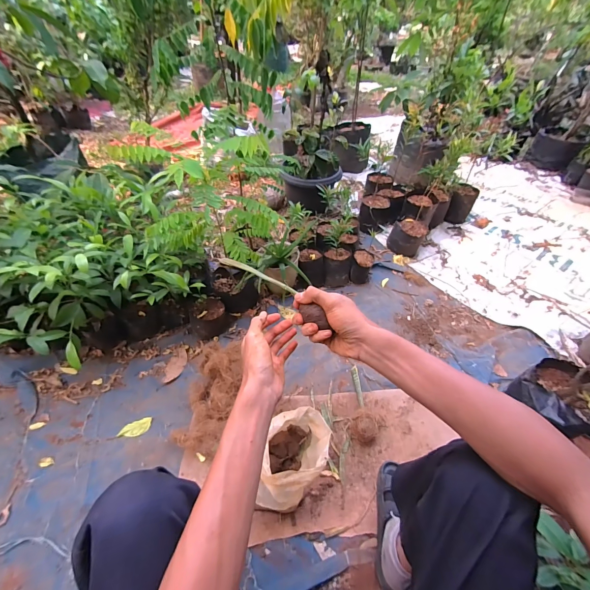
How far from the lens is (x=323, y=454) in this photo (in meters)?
0.67

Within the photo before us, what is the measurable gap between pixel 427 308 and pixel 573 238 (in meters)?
1.22

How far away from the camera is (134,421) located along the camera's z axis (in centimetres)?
91.4

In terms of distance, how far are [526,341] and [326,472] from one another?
0.93 metres

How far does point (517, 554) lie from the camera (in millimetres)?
302

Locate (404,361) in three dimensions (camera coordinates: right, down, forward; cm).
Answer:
(13.5, 8.3, 36.8)

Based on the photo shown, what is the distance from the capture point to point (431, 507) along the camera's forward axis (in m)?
0.35

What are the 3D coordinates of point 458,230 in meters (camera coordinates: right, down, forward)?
(0.939, -0.370, 1.718)

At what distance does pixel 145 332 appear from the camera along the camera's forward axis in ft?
3.76

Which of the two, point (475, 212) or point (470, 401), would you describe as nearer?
point (470, 401)

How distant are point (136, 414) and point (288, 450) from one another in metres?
0.51

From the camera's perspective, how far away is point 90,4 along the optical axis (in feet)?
6.26

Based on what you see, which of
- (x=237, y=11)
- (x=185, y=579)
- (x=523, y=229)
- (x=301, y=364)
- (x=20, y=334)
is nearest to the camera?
(x=185, y=579)

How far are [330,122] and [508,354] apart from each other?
2089 mm

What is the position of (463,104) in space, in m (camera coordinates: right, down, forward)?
(0.729, -0.829, 1.295)

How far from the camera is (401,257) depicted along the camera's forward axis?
1.48m

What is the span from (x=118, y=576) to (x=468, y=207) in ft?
6.67

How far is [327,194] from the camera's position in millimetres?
1273

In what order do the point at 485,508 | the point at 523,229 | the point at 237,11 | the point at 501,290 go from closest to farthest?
the point at 485,508 → the point at 237,11 → the point at 501,290 → the point at 523,229

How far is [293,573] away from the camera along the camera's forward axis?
65.9 cm

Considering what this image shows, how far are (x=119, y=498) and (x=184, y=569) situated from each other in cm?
10.1

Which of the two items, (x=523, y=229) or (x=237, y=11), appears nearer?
(x=237, y=11)

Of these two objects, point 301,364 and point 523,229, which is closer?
point 301,364
